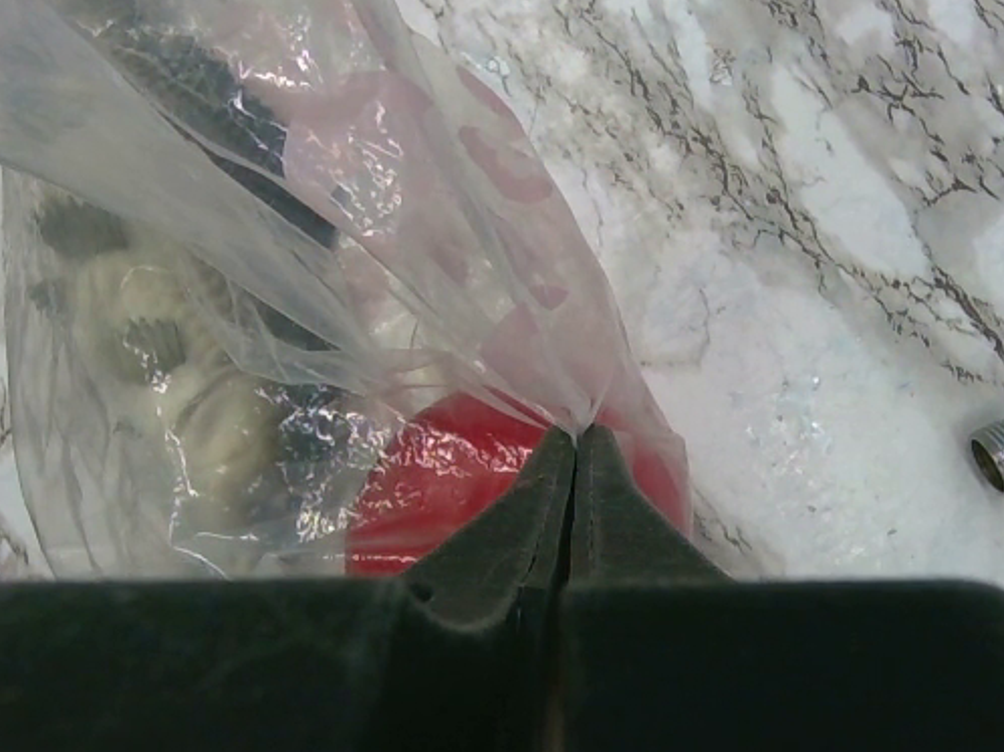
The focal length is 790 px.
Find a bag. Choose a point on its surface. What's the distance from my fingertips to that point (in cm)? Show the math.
Where the fingertips would meet: at (581, 444), depth ~ 14.9 cm
Bag: at (311, 299), depth ~ 23.2 cm
Forward = object depth - fingertip depth = 23.2 - 14.9 = 8.3 cm
Right of the fingertips ~ -8.3 cm
Down from the fingertips ~ -3.1 cm
Straight-line distance = sqrt(forward**2 + right**2 + down**2) = sqrt(8.3**2 + (-8.3)**2 + (-3.1)**2) = 12.1 cm
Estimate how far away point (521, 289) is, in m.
0.235
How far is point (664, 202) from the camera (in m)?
0.240
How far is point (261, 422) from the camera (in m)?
0.231
